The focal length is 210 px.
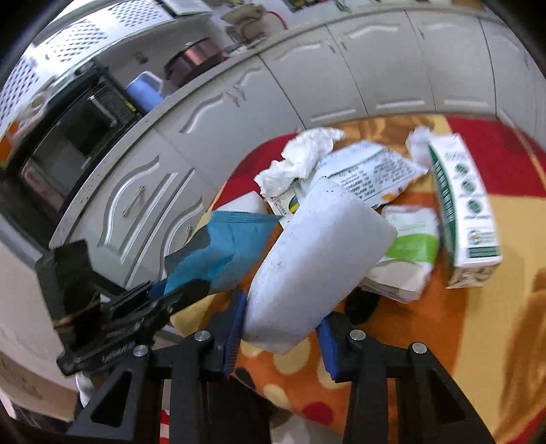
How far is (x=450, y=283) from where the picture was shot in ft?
0.360

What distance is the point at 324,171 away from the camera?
174 millimetres

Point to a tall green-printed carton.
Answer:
(468,205)

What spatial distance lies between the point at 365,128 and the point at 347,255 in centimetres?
27.5

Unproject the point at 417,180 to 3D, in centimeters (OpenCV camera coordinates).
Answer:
(14.2, -6.2, 16.8)

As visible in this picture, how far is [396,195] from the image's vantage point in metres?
0.156

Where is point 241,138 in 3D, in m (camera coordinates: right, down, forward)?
(-0.145, -0.452, 0.832)

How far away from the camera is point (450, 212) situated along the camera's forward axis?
10.3 centimetres

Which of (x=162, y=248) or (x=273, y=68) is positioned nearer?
(x=162, y=248)

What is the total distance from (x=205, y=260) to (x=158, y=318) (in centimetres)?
5.8

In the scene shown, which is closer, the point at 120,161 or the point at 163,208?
the point at 120,161

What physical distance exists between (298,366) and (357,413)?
0.114 metres

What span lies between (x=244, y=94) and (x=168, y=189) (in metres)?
0.625

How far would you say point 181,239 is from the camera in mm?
634

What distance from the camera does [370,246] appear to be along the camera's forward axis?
72mm

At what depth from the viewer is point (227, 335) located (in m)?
0.077

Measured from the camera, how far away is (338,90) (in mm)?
971

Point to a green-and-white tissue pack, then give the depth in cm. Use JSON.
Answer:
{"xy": [410, 246], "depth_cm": 12.7}
